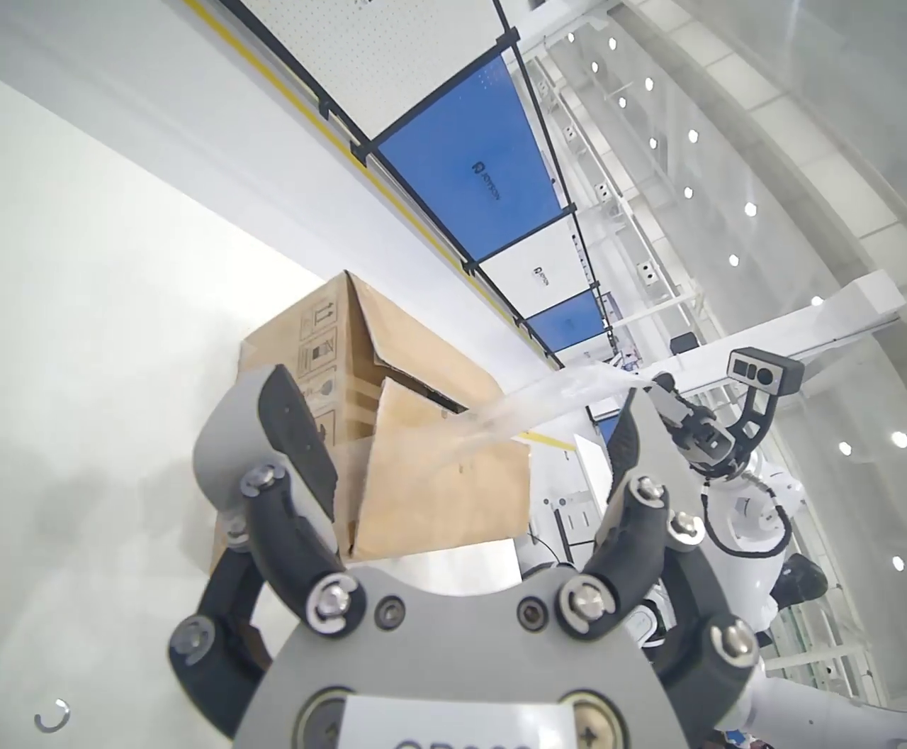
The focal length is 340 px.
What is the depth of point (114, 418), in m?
0.250
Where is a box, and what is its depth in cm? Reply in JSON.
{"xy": [354, 328], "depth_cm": 28.9}
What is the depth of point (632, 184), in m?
7.262
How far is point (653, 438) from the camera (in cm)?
9.9
